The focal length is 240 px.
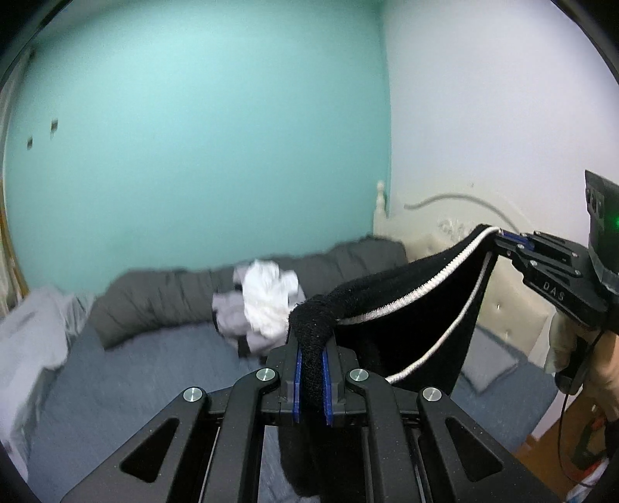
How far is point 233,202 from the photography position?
1254 mm

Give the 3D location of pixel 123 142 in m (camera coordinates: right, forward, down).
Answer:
(-1.023, 0.871, -0.654)

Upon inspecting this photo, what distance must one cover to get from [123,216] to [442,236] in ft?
5.702

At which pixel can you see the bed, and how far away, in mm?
[155,372], 707 mm

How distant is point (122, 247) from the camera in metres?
1.053

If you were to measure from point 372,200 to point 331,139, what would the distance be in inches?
19.88

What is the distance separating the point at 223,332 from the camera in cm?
92.3

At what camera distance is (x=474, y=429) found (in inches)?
1.66

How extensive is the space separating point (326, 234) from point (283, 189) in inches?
16.00

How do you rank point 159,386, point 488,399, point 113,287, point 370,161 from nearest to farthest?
1. point 488,399
2. point 159,386
3. point 113,287
4. point 370,161

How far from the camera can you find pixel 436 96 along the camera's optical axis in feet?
3.032

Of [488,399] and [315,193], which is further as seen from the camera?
[315,193]

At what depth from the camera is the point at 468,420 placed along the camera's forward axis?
0.046 m

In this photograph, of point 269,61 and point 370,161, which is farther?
point 370,161

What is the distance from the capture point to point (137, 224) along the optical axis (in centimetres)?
106.2

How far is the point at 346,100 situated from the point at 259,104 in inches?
21.98

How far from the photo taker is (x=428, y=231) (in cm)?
117.8

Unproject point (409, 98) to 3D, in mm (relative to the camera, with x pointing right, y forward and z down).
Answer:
(604, 1127, -1011)
